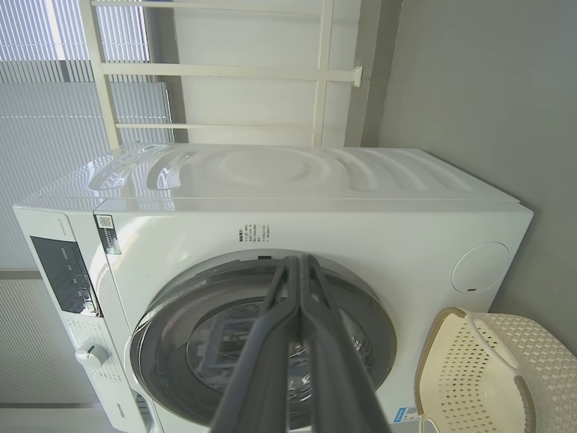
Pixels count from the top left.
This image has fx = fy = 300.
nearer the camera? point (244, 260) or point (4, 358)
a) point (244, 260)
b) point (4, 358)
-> a)
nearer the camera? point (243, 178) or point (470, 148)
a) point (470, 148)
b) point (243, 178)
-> b)
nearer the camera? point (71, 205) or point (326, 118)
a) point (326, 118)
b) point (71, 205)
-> b)
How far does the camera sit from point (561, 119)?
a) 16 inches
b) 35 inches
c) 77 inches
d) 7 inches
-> a)
